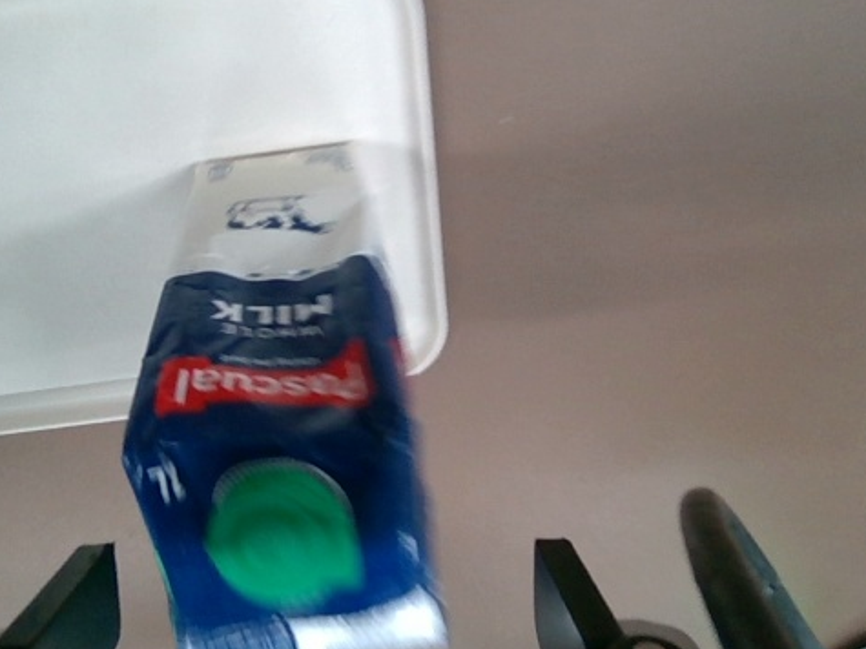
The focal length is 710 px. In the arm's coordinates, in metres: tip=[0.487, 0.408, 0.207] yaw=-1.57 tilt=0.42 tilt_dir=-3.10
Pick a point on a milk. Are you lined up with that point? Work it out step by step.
Milk: pixel (281, 465)
Going straight down, the gripper lands at: (325, 551)
Gap right in the image ~ -0.010 m
Gap up in the image ~ 0.019 m
Image right, in the arm's axes = (cos(yaw), sin(yaw)) = (cos(-1.57), sin(-1.57)) = (0.001, -1.000)
Image up, in the arm's axes = (-sin(yaw), cos(yaw)) = (1.000, 0.001)
Move = gap right * image right + gap up * image up = -0.010 * (0.001, -1.000) + 0.019 * (1.000, 0.001) = (0.019, 0.010) m
Goal = tip + move = (0.487, 0.408) + (0.019, 0.010) = (0.506, 0.418) m
Length of the move = sqrt(0.019**2 + 0.010**2) = 0.021 m
Lined up (within 0.02 m)? 0.021 >= 0.02, so no
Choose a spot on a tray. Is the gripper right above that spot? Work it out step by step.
Tray: pixel (24, 256)
Going straight down, the gripper lands at: (325, 551)
Gap right in the image ~ -0.156 m
Gap up in the image ~ -0.025 m (as if seen from straight overhead; perspective puts the point's pixel above the landing spot)
Image right, in the arm's axes = (cos(yaw), sin(yaw)) = (cos(-1.57), sin(-1.57)) = (0.001, -1.000)
Image up, in the arm's axes = (-sin(yaw), cos(yaw)) = (1.000, 0.001)
Move = gap right * image right + gap up * image up = -0.156 * (0.001, -1.000) + (-0.025) * (1.000, 0.001) = (-0.025, 0.156) m
Goal = tip + move = (0.487, 0.408) + (-0.025, 0.156) = (0.462, 0.564) m
Length of the move = sqrt((-0.025)**2 + 0.156**2) = 0.158 m
Lined up (within 0.02 m)? 0.158 >= 0.02, so no
